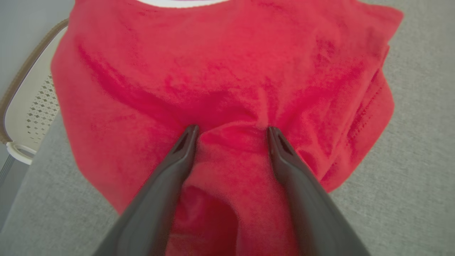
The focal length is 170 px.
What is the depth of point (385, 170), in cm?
11.6
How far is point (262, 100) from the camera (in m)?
0.11
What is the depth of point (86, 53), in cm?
11.1
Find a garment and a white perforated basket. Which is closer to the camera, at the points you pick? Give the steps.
Garment: at (275, 84), depth ≈ 11.0 cm
White perforated basket: at (37, 110), depth ≈ 34.5 cm
Depths: 11.0 < 34.5
Answer: garment
